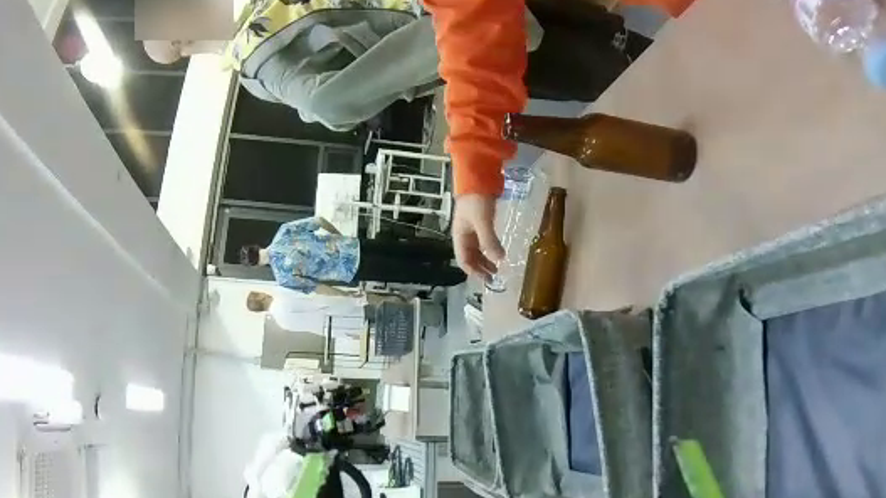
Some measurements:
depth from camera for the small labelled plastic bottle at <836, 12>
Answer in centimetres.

It's 34.2 cm away.

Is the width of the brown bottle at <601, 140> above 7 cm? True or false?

False

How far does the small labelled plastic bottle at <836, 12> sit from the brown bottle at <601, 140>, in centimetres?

That's roughly 25.1 cm.

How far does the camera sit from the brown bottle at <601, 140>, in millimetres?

It's 545 mm away.

